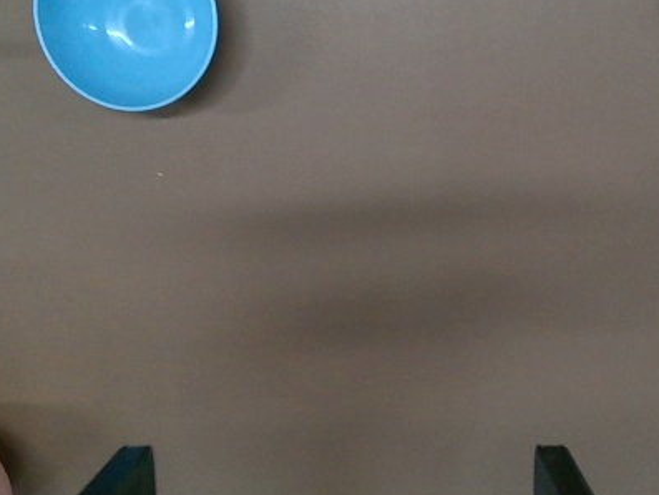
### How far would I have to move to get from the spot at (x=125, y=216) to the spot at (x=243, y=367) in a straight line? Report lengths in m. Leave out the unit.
0.171

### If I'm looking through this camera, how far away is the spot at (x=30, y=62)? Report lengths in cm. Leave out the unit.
54.5

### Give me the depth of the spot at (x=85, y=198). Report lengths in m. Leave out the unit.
0.573

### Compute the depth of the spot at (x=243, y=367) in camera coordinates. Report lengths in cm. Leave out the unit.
60.6

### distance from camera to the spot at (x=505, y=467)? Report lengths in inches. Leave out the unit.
24.1

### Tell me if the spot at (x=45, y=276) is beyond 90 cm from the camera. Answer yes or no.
No.

